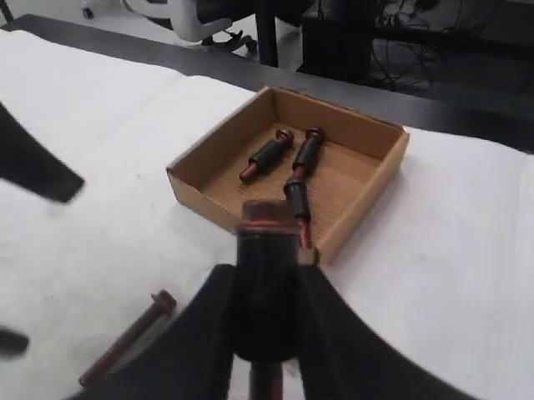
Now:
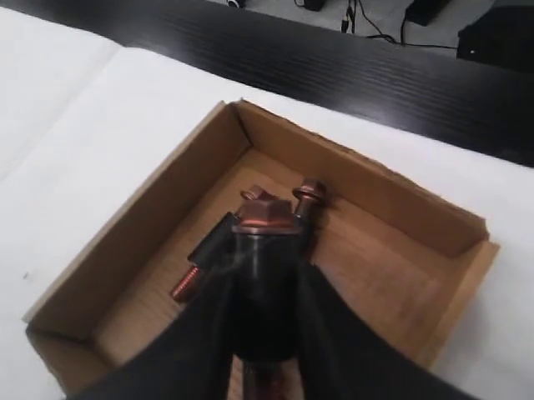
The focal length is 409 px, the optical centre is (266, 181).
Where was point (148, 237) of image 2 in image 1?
[229, 147]
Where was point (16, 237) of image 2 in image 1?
[125, 158]
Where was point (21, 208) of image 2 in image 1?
[127, 145]
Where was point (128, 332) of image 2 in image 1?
[214, 197]
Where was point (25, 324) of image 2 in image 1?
[139, 197]
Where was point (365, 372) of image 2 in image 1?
on the gripper
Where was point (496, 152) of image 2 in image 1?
[422, 125]
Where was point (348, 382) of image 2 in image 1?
on the gripper
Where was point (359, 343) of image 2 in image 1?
on the gripper
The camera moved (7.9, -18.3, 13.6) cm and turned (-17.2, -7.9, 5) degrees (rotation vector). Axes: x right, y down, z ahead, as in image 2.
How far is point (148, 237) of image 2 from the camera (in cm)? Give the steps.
Match in image 1: (229, 147)
Lens distortion: small
Corrected for the turn = (229, 147) rotated by (17.2, 7.9, -5) degrees = (277, 18)
Shift in y = 18 - 237 = -219 px
Pixels from centre = 18 - 181 = -163 px
Depth = (focal length · move down - pixels from centre · move ahead) / shift = (409 · (-18.3) - (-163) · 13.6) / (-219) = (-7484.7 - (-2216.8)) / (-219) = -5267.9 / (-219) = 24.1 cm
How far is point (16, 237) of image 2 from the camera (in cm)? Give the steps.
Match in image 1: (125, 158)
Lens distortion: small
Corrected for the turn = (125, 158) rotated by (17.2, 7.9, -5) degrees = (173, 43)
Shift in y = 43 - 237 = -194 px
Pixels from centre = 43 - 181 = -138 px
Depth = (focal length · move down - pixels from centre · move ahead) / shift = (409 · (-18.3) - (-138) · 13.6) / (-194) = (-7484.7 - (-1876.8)) / (-194) = -5607.9 / (-194) = 28.9 cm
